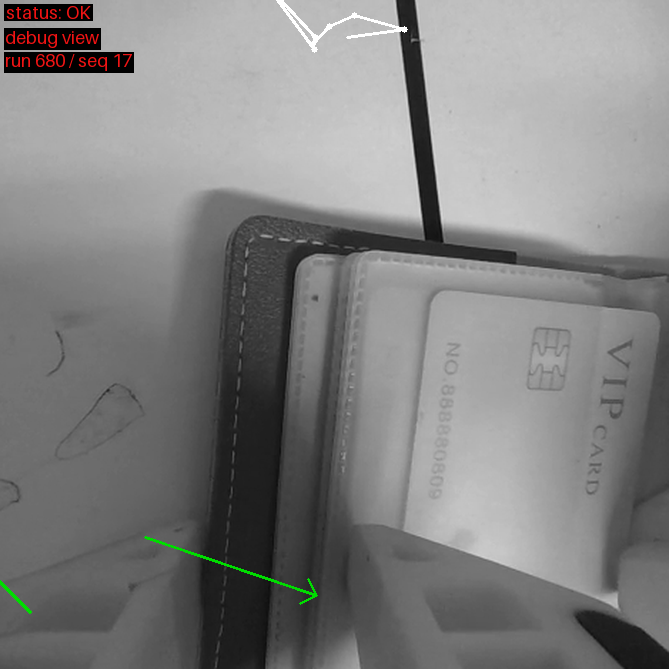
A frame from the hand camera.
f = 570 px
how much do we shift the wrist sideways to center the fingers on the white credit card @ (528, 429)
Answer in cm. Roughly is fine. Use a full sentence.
Measured sideways from the fingers, the position of the white credit card @ (528, 429) is 4 centimeters right.
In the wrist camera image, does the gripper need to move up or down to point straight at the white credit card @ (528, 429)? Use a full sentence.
Pointing the TCP at the white credit card @ (528, 429) means moving it in the image up.
